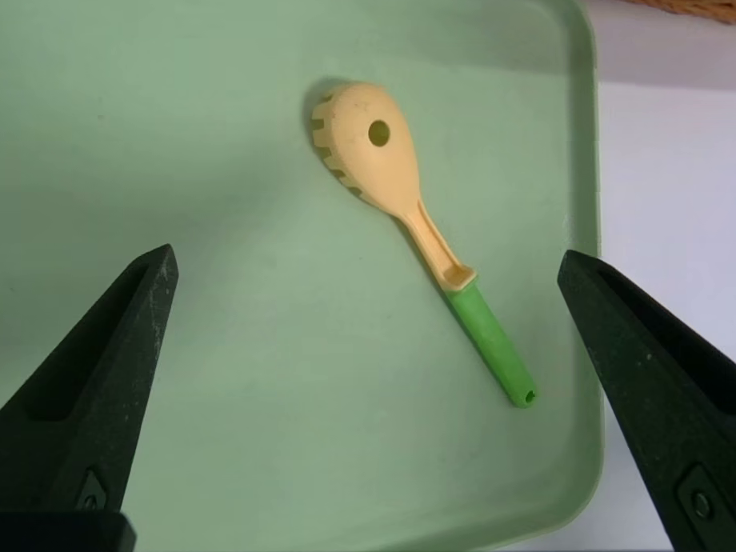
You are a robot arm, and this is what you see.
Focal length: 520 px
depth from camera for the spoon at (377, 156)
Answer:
Around 20.7 cm
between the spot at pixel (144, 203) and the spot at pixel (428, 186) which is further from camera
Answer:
The spot at pixel (428, 186)
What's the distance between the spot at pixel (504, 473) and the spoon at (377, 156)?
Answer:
Around 16.9 cm
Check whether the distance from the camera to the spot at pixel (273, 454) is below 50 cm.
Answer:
Yes
